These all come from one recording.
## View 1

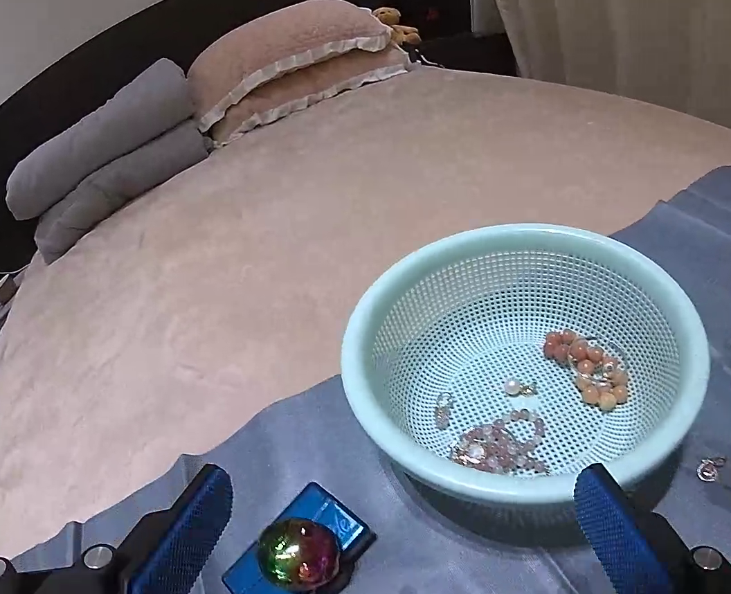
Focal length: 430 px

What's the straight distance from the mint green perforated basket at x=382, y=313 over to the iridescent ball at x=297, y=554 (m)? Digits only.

0.153

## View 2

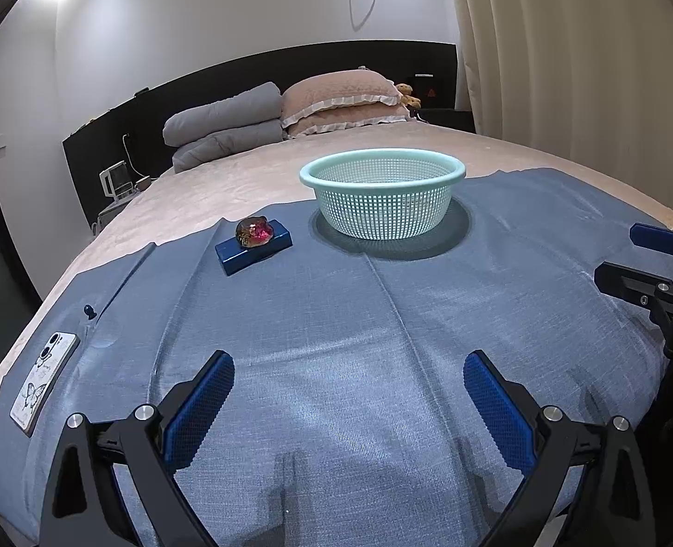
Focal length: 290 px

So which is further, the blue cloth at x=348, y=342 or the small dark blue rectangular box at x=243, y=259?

small dark blue rectangular box

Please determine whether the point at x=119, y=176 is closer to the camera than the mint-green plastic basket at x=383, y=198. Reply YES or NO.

NO

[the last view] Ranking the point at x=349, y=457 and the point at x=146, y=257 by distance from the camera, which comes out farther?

point at x=146, y=257

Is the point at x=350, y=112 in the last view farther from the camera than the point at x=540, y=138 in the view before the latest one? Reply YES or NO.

YES

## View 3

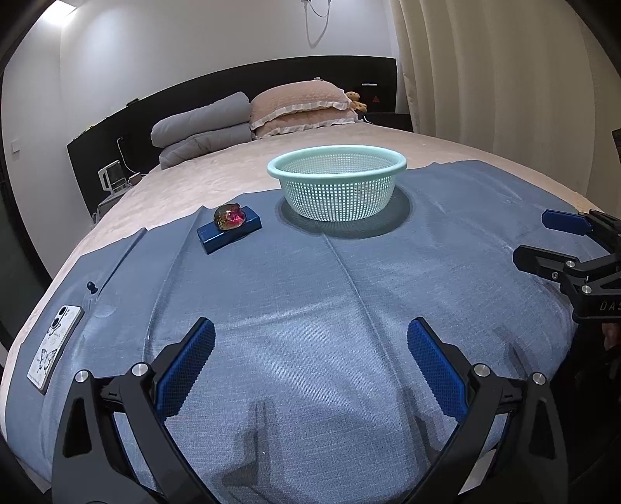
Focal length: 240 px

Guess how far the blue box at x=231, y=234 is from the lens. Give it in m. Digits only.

0.321

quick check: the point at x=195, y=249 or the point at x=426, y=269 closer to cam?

point at x=426, y=269

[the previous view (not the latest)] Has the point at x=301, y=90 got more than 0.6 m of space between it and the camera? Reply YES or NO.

YES

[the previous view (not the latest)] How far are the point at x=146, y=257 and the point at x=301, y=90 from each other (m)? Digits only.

1.317

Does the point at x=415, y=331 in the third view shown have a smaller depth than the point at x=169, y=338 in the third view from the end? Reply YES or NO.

YES

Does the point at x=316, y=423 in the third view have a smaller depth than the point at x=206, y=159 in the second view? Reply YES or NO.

YES

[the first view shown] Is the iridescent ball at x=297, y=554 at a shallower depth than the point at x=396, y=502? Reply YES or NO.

YES

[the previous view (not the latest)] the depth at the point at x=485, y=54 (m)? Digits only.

1.126

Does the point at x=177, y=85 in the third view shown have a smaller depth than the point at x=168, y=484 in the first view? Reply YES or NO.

NO

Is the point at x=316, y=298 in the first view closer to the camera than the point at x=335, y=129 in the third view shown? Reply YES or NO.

YES

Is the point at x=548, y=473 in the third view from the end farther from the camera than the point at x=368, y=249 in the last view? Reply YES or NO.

NO

